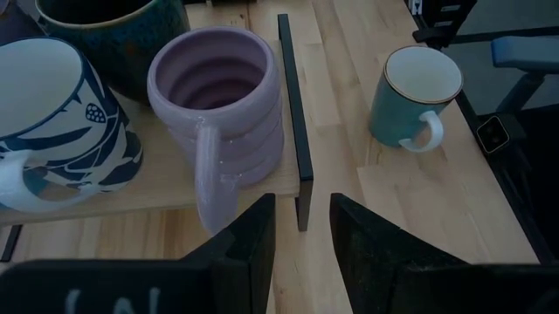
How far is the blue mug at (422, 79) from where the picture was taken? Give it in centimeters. Somewhere near 34.8 centimeters.
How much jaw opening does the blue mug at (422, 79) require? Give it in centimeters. 8.5 centimeters or so.
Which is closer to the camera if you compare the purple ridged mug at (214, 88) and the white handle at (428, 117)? The purple ridged mug is in front.
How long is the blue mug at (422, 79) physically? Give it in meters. Looks like 0.135 meters.
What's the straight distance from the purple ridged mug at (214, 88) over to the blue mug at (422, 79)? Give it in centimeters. Close to 26.0 centimeters.
